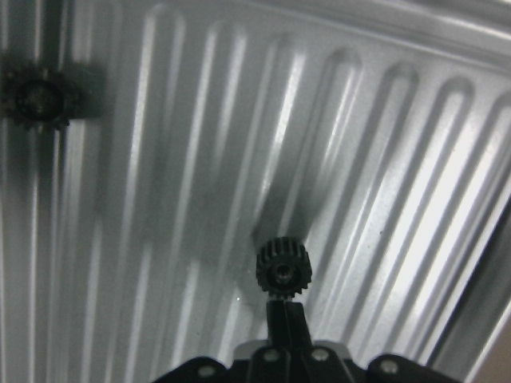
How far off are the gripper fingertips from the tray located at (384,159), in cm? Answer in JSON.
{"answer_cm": 8.1}

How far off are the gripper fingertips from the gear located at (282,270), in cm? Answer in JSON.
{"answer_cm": 2.9}

